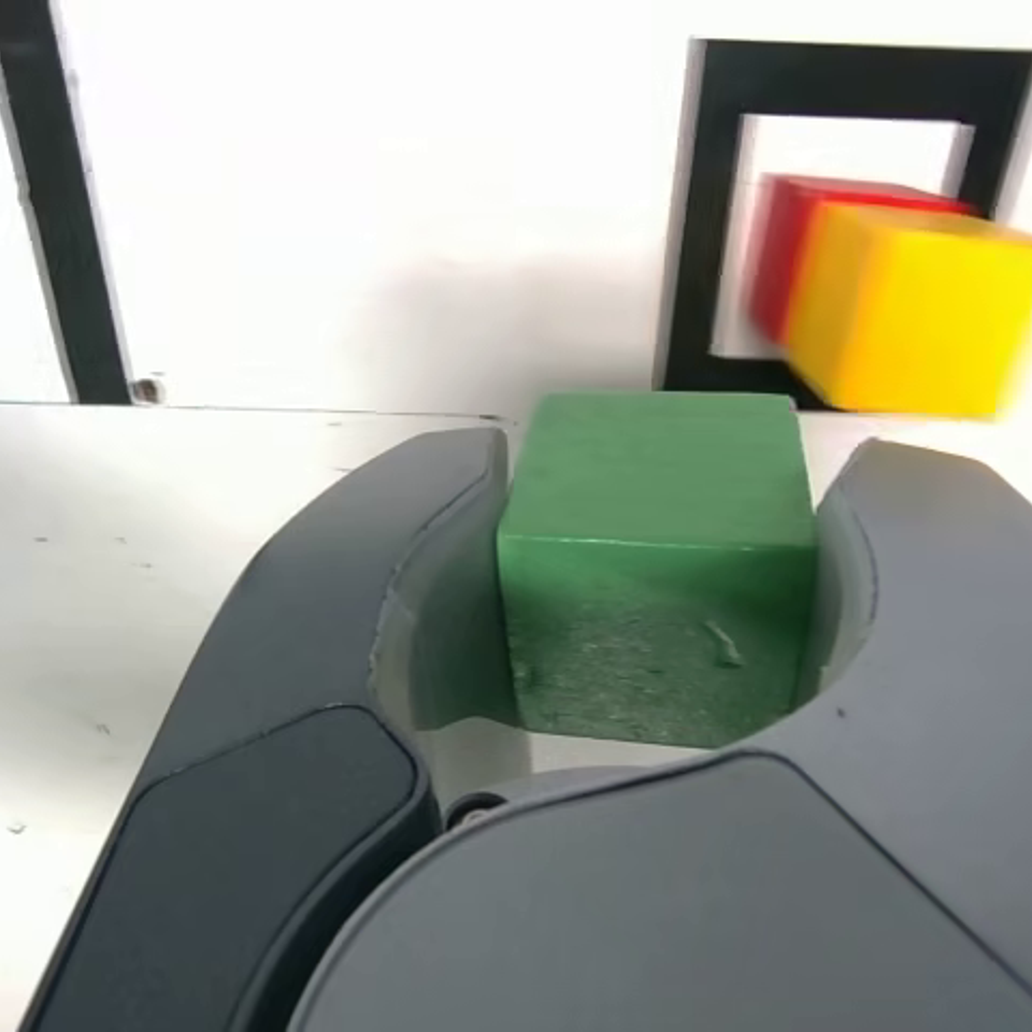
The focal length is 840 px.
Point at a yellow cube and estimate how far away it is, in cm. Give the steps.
Pixel: (916, 306)
Opposite edges: (796, 287), (1027, 340)
Apparent size = √((1027 - 796)² + (340 - 287)²) = 237 px
Physical size ≈ 5.4 cm
Distance = focal length · physical size / apparent size = 840 · 5.4 / 237 = 19.1 cm
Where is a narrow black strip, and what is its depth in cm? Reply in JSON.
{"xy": [29, 69], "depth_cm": 22.7}
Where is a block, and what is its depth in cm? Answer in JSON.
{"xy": [787, 198], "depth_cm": 22.8}
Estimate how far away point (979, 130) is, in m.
0.238
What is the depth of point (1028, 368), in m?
0.272
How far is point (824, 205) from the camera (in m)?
0.204
